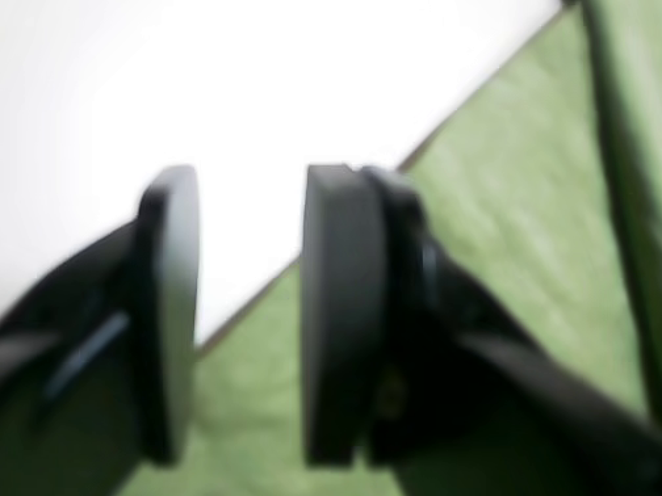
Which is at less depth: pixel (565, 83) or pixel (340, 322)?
pixel (340, 322)
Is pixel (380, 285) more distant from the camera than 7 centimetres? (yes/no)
yes
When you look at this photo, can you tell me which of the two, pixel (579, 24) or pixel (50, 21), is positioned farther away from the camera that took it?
pixel (579, 24)
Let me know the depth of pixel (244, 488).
17.9 centimetres
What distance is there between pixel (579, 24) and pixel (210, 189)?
16.5 centimetres
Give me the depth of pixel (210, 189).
19.1 centimetres
